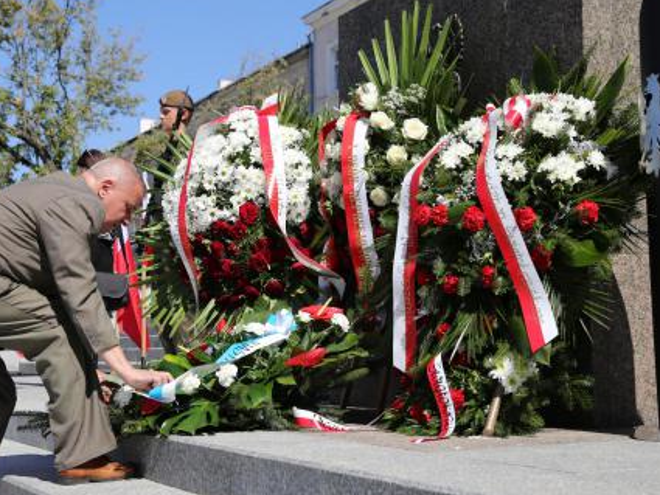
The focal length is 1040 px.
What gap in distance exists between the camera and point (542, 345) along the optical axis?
4.03 meters

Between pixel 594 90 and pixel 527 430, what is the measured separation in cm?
146

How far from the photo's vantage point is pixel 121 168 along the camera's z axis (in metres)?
4.03

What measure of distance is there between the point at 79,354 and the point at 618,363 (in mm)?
2309

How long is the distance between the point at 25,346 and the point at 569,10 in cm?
285

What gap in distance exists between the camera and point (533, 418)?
4.23 metres

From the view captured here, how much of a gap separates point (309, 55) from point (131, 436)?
28.1 meters

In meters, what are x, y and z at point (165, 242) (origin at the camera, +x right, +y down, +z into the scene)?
(-0.92, -0.03, 5.75)

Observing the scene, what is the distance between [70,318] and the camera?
4009 mm

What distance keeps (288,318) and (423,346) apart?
67 cm

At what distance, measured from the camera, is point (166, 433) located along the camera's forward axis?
418cm

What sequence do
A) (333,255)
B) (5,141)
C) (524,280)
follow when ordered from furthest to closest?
1. (5,141)
2. (333,255)
3. (524,280)

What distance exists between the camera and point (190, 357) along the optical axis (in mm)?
4674

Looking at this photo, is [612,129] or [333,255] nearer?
[612,129]

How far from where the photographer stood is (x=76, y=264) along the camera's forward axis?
376 centimetres

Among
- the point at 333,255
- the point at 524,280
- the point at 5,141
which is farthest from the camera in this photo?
the point at 5,141

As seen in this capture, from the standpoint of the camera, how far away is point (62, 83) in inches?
1013

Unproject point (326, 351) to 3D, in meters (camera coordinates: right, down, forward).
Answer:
(-0.01, 0.46, 4.63)

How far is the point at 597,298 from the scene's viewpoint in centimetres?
433

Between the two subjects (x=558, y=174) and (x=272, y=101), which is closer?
(x=558, y=174)

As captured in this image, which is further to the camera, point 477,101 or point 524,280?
point 477,101

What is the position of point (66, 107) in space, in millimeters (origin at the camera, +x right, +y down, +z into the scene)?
(-6537, -3464, 25468)

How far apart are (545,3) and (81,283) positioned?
2623mm
